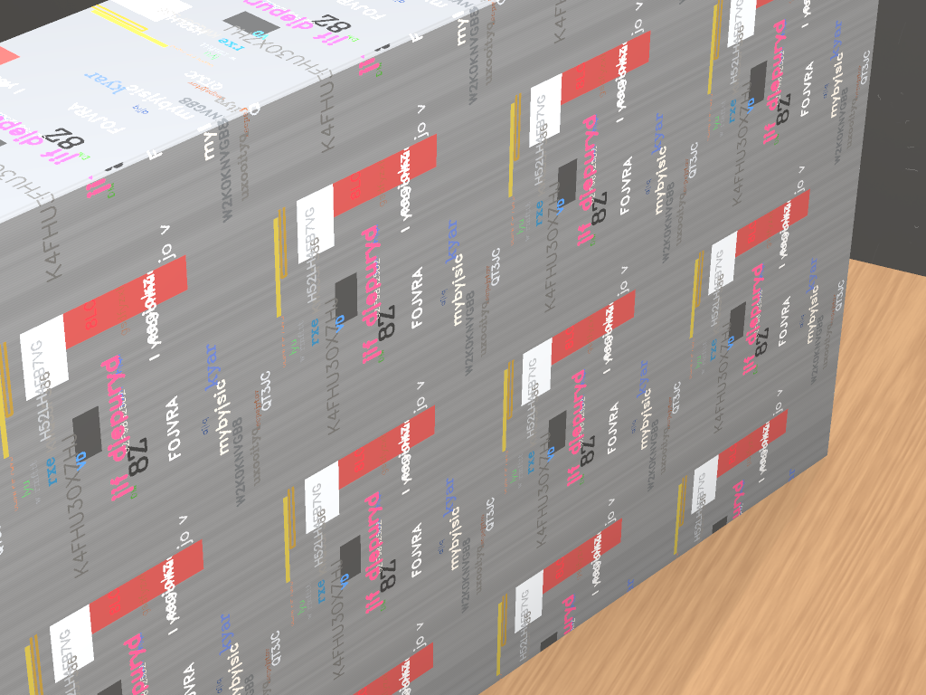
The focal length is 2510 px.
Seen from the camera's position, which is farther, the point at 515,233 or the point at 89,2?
the point at 89,2

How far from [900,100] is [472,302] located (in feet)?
1.724

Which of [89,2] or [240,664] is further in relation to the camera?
[89,2]

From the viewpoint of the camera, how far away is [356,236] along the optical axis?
512mm

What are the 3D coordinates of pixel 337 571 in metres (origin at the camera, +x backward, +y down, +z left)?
(-0.553, 0.049, 0.028)

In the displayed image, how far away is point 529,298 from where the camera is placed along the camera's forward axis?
0.566 meters

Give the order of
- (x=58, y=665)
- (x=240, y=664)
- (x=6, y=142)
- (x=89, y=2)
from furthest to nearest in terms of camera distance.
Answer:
(x=89, y=2) → (x=240, y=664) → (x=58, y=665) → (x=6, y=142)

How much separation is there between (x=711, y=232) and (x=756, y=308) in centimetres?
3.8

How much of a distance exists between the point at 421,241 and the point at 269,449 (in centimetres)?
5.4

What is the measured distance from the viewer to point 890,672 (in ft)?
2.056

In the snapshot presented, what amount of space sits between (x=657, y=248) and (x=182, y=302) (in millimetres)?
154

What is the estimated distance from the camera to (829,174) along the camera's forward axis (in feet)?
2.106

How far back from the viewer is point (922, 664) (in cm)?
63.0

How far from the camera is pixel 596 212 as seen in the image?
57.2 cm

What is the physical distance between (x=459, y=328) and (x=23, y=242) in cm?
13.2

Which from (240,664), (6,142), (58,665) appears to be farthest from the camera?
(240,664)

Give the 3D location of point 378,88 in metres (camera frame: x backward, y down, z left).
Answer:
(-0.498, -0.052, 0.017)

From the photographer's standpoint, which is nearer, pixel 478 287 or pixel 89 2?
pixel 478 287

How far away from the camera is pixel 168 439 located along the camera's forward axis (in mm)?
494

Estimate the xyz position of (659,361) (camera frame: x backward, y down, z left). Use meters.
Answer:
(-0.617, 0.003, -0.048)

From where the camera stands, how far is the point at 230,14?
506mm

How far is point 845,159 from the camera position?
25.38 inches

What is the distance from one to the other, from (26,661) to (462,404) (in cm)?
12.3
